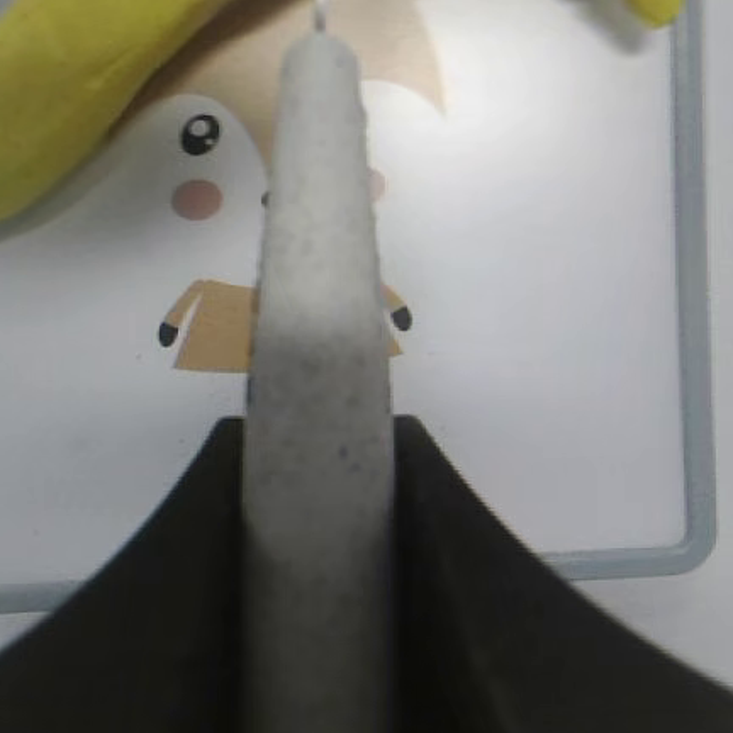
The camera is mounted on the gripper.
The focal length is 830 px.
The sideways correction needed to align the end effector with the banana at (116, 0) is 4.4 cm to the left.
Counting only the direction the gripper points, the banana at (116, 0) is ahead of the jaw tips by 10.4 cm.
